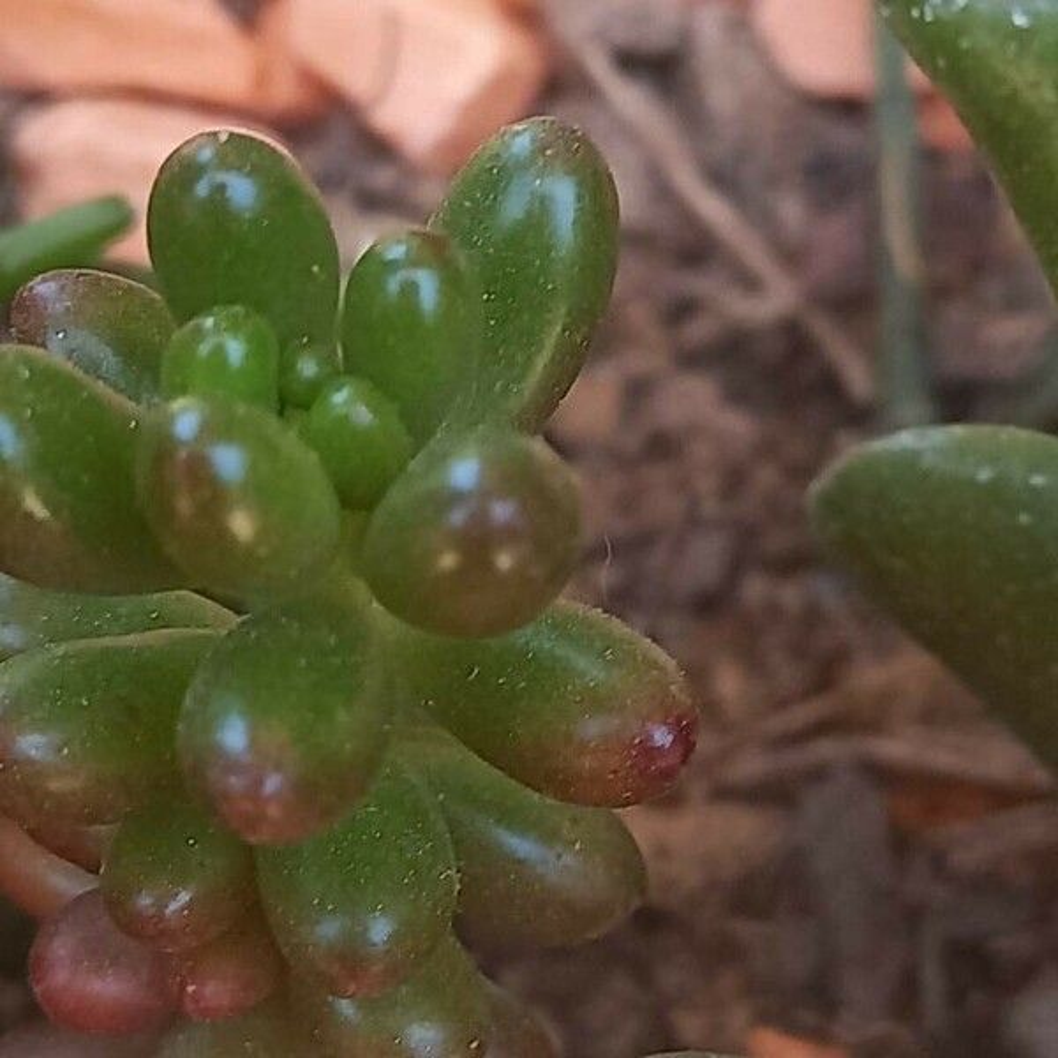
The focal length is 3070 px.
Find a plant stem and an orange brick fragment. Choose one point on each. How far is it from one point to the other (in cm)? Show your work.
Plant stem: at (900, 245), depth ≈ 21.1 cm
Orange brick fragment: at (101, 154), depth ≈ 22.3 cm
Difference across the image ≈ 5.7 cm
Depth difference = 22.3 - 21.1 = 1.2 cm
Straight-line distance = √(difference across the image² + depth difference²) = √(5.7² + 1.2²) = 5.8 cm
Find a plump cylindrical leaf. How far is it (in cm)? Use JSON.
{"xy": [533, 263], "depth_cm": 14.1}
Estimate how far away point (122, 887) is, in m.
0.134
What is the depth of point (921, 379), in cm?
21.0
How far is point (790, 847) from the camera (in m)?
0.194
